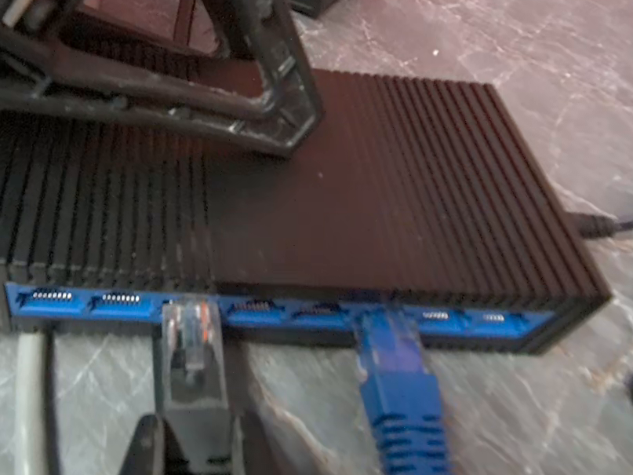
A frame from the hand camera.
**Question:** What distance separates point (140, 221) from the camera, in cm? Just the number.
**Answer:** 10.9

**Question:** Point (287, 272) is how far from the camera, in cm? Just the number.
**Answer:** 11.4

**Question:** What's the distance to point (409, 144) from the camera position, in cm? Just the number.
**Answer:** 14.7

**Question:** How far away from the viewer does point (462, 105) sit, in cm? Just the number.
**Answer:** 16.2

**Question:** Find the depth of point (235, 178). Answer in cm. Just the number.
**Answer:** 12.3

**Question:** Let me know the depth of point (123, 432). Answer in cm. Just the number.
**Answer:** 11.3

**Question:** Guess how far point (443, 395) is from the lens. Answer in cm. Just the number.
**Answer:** 14.3

